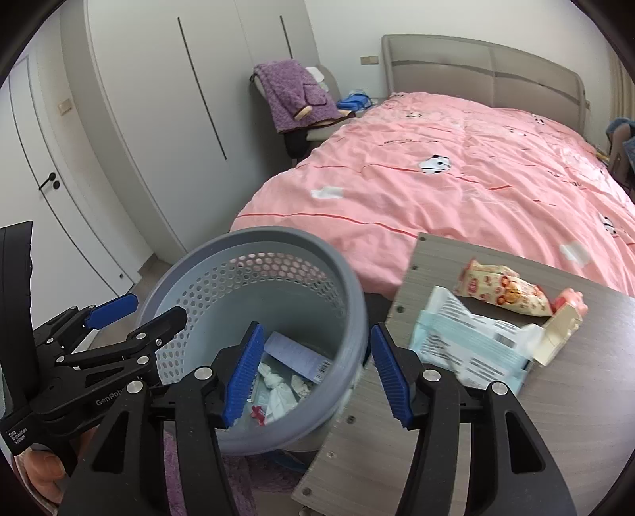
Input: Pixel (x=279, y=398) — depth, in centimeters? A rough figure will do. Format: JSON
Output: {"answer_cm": 38}
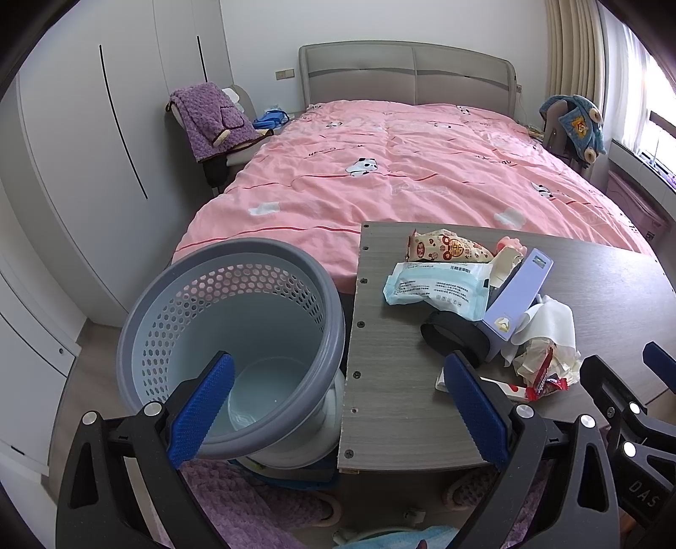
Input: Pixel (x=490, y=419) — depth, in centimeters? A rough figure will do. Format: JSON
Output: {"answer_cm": 7}
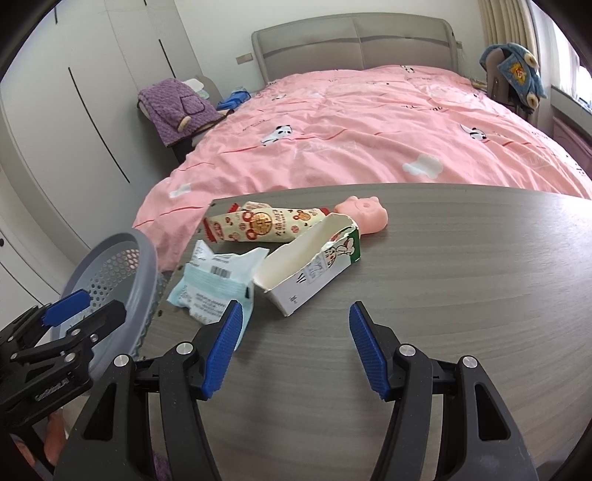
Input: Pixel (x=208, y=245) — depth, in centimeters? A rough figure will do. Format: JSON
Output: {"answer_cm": 25}
